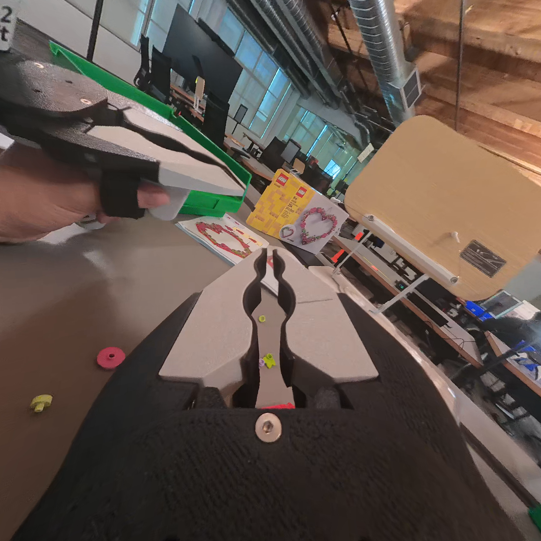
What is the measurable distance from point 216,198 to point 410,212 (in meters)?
0.375

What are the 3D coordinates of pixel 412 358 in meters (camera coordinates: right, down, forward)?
(0.043, 0.027, 0.069)

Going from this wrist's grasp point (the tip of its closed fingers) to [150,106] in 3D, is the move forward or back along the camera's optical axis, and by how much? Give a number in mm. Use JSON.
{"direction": "forward", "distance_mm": 320}

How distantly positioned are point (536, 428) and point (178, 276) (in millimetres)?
5113

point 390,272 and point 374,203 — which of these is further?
point 390,272

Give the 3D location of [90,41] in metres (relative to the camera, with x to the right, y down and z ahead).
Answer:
(-1.780, -2.265, 2.246)

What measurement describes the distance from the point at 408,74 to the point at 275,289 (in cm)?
480.5

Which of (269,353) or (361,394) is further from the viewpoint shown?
(269,353)

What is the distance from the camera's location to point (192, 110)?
3007 millimetres

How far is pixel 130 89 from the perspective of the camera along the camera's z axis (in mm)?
431

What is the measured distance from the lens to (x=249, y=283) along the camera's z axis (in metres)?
0.102

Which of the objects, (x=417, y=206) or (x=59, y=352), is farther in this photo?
(x=417, y=206)

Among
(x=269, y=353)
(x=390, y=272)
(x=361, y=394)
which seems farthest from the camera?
(x=390, y=272)

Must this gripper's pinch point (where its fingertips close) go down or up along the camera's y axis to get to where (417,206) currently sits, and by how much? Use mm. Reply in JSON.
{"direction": "up", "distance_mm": 113}

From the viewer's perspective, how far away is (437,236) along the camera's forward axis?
0.443 m

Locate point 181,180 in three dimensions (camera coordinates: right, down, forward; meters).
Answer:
(-0.061, -0.062, 0.157)

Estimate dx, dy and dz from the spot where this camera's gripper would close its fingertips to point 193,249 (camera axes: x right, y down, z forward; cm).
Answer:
(-10.9, -1.6, 16.9)

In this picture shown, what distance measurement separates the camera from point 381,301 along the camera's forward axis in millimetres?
1669

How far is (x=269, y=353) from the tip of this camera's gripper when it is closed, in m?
0.138

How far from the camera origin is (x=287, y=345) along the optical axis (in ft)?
0.240

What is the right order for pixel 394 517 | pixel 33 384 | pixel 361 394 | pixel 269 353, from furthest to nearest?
pixel 269 353 > pixel 33 384 > pixel 361 394 > pixel 394 517

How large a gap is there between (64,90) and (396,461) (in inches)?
9.26

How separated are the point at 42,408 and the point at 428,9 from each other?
4653mm

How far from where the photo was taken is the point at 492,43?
9.669 feet

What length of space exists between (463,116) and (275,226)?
6.162 m

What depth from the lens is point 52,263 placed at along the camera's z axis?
189 mm

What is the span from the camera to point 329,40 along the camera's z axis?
16.103ft
